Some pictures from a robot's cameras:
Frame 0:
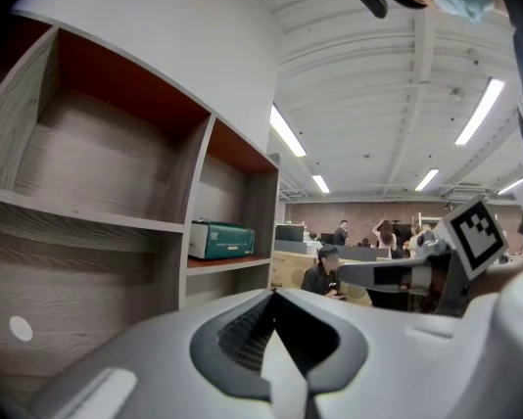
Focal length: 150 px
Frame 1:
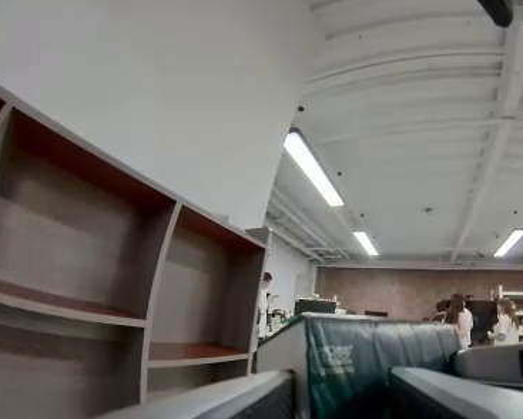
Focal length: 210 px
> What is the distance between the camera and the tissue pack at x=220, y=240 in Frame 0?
29.5 centimetres.
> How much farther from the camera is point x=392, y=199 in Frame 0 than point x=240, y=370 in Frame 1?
327.9 centimetres.
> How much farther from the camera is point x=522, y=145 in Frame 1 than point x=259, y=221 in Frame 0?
66.4 centimetres.
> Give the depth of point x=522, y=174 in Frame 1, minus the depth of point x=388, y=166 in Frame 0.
-143.0 centimetres.
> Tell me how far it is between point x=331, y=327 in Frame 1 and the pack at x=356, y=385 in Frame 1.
3.4 centimetres.
